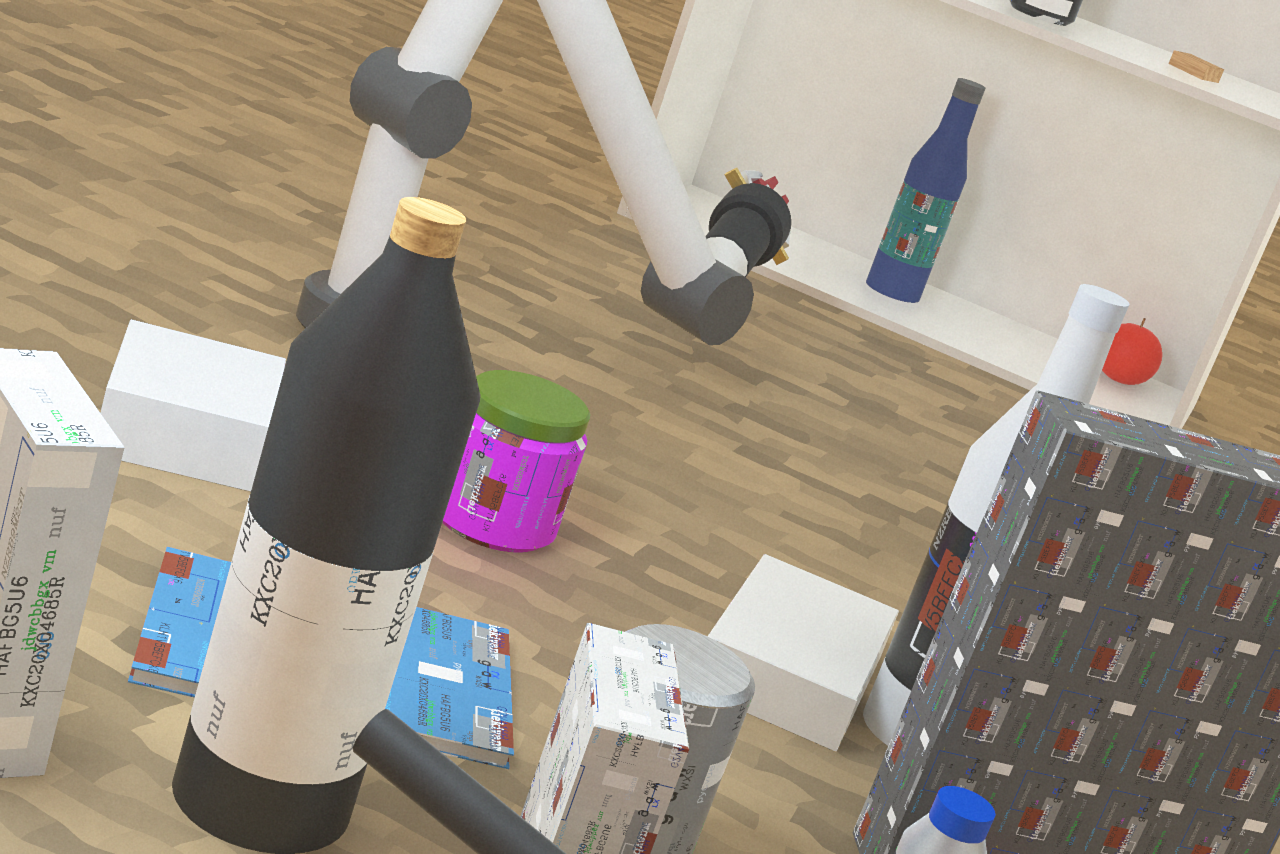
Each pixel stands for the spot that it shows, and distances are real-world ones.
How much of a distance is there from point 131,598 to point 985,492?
1.605 feet

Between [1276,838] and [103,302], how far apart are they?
892mm

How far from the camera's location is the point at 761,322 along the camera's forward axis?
198.1 centimetres

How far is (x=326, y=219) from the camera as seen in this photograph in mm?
1857

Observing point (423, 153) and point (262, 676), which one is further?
point (423, 153)

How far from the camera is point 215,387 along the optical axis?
1329mm

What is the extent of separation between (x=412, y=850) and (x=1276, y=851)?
23.18 inches

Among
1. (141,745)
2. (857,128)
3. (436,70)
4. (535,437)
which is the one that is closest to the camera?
(141,745)

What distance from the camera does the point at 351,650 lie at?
3.100ft

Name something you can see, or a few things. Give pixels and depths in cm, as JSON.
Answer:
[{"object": "box", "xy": [191, 404], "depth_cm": 129.4}]

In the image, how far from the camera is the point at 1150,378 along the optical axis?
219.5 cm

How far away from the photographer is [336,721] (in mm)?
960

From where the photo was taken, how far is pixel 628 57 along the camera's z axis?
1599 millimetres

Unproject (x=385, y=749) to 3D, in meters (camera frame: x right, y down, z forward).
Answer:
(-0.101, 0.129, 0.833)

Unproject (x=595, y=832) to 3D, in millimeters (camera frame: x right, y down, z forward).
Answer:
(-19, 169, 869)

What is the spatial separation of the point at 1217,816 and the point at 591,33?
75.9 centimetres

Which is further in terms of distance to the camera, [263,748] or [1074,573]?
[1074,573]

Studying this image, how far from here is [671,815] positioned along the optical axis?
104.2 cm
